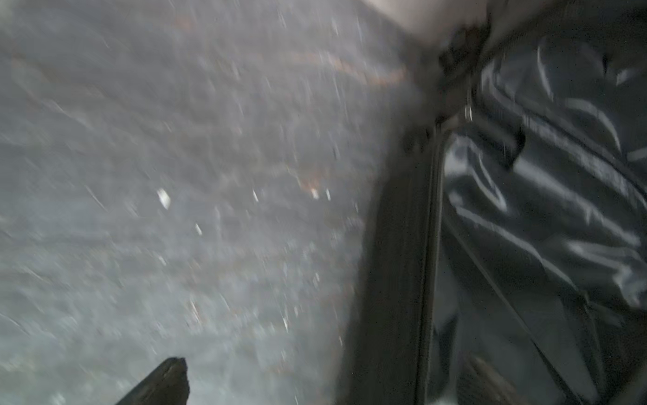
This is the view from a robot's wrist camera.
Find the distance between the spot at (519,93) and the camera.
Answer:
296 mm
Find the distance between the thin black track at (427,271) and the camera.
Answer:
222 mm
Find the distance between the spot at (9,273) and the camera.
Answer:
188 mm
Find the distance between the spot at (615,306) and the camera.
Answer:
413 mm
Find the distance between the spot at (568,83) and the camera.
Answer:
317 mm
